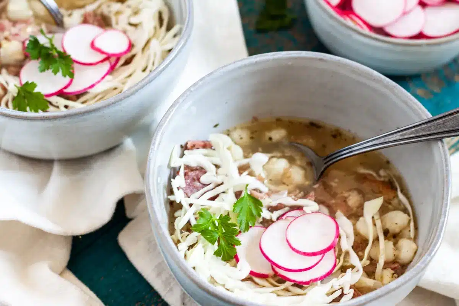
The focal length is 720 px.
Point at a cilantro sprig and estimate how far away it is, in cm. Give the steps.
Pixel: (228, 227)
Edge pixels: (209, 241), (259, 200)
Span in the image = √((259 - 209)² + (241 - 200)²) = 65 px
Physical span ≈ 3.1 cm
Distance from the camera = focal length · physical span / span in the image = 720 · 3.1 / 65 = 34.3 cm
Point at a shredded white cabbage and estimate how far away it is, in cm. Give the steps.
Pixel: (369, 220)
Edge pixels: (364, 266), (373, 199)
Span in the image = √((373 - 364)² + (266 - 199)²) = 68 px
Physical span ≈ 3.4 cm
Distance from the camera = focal length · physical span / span in the image = 720 · 3.4 / 68 = 36.0 cm
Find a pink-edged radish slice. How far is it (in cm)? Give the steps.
Pixel: (311, 273)
Edge pixels: (282, 279), (336, 264)
Span in the image = √((336 - 282)² + (279 - 264)²) = 56 px
Physical span ≈ 2.6 cm
Distance from the camera = focal length · physical span / span in the image = 720 · 2.6 / 56 = 33.4 cm
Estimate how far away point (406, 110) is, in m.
0.35
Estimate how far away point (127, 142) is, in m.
0.41
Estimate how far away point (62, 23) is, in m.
0.44
